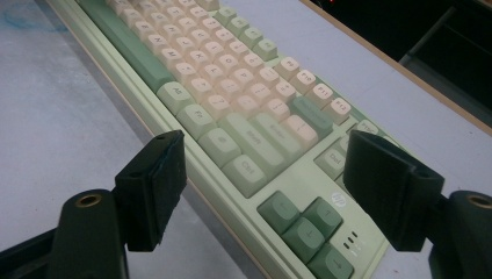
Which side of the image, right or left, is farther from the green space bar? Right.
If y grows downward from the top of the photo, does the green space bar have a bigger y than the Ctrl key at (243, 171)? No.
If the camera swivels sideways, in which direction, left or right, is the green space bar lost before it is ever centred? Right.
